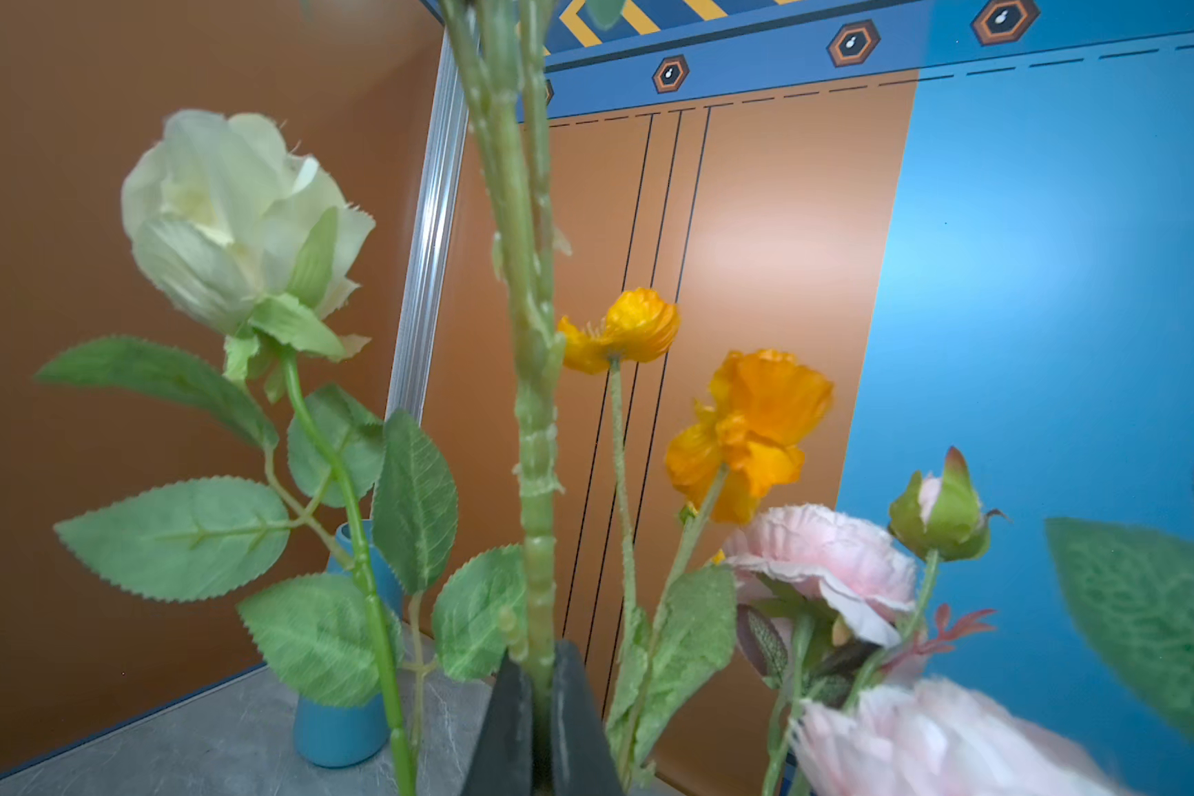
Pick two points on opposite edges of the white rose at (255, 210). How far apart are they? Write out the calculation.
Actual size ≈ 5.9 cm
Edges: (175, 303), (303, 156)
Size in the image = sqrt((303 - 175)^2 + (303 - 156)^2) = 195 px
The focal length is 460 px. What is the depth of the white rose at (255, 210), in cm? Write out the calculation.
Depth = focal length * actual size / size in the image = 460 * 5.9 / 195 = 13.9 cm
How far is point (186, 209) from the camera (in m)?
0.135
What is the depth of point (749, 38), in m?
0.546
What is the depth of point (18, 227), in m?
0.395
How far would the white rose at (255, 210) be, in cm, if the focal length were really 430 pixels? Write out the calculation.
Depth = focal length * actual size / size in the image = 430 * 5.9 / 195 = 13.0 cm
